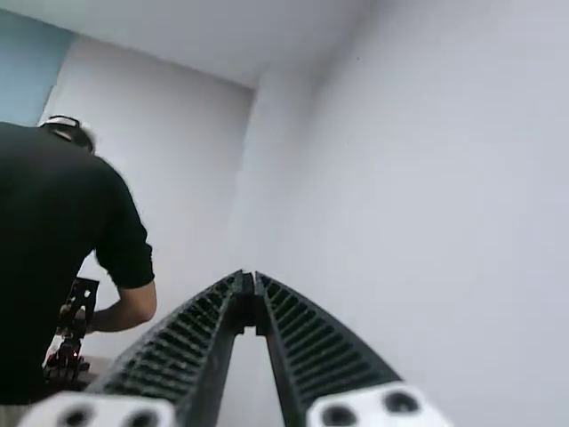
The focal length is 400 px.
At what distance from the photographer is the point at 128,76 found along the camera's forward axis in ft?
1.666

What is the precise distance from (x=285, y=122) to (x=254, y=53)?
0.084m

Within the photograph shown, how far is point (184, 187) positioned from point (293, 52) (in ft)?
0.669

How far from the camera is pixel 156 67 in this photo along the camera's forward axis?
51.8 centimetres

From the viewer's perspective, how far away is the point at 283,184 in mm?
456

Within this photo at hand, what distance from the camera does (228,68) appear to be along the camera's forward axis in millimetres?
490

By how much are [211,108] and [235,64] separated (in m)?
0.070

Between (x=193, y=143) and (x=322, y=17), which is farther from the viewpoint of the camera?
(x=193, y=143)

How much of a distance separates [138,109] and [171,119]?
41 mm

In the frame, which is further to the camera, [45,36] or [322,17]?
[45,36]

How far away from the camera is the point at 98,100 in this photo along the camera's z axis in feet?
1.619

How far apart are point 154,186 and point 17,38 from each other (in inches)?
9.60

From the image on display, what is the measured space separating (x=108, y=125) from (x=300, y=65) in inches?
9.44

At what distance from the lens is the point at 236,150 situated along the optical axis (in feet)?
1.711

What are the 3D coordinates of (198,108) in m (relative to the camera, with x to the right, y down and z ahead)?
(-0.104, -0.128, 0.520)

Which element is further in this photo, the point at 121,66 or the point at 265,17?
the point at 121,66

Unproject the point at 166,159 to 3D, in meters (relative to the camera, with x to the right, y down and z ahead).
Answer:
(-0.139, -0.060, 0.499)

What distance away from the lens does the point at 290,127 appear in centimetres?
47.5

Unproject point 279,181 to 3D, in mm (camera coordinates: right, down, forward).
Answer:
(0, -30, 459)

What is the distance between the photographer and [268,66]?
0.470m

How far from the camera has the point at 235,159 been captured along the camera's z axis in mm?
519
